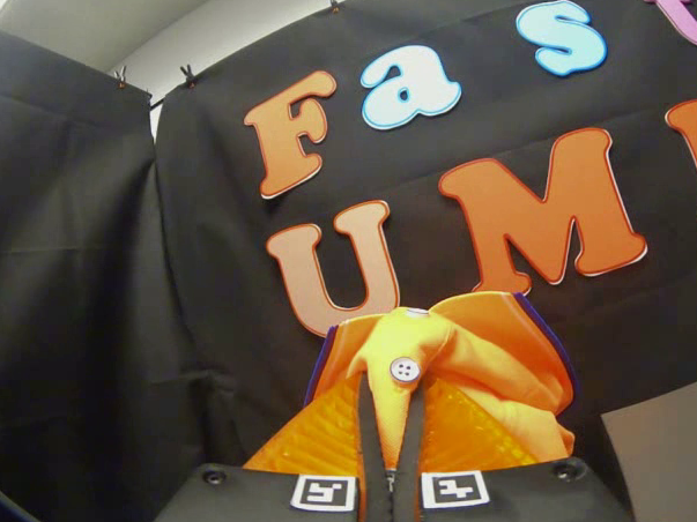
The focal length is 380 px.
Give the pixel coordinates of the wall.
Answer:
(23, 252)

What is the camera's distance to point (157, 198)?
1.113 metres

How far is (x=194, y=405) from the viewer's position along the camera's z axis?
2.973 ft

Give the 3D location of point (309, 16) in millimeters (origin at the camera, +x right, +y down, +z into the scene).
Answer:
(-165, -950, 1042)

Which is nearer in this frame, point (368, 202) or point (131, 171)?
point (368, 202)

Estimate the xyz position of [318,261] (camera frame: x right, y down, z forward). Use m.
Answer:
(-0.074, 0.003, 0.923)

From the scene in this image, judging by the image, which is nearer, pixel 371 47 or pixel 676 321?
pixel 676 321

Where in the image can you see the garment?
(492, 367)

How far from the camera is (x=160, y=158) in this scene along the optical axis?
1201 millimetres

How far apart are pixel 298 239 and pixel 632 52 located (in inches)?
40.42

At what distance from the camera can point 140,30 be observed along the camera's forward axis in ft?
6.038

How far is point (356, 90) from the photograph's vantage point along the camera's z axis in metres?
0.924

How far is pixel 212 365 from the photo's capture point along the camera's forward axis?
1.021m

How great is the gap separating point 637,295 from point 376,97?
830 millimetres

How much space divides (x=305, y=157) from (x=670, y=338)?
3.370 feet

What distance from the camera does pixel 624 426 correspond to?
317mm

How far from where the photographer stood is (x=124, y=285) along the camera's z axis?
0.929 metres

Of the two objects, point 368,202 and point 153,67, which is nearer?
point 368,202

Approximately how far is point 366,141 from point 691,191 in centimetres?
79.3
